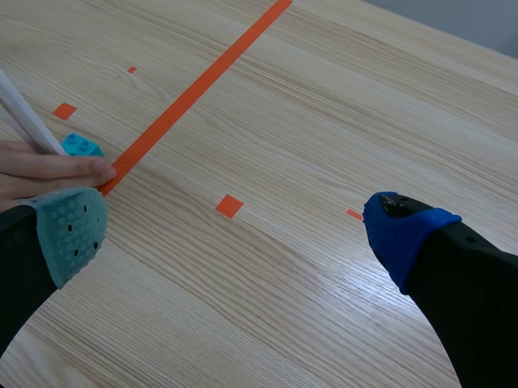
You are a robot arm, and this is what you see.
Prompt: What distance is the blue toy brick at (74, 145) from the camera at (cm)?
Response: 30.1 centimetres

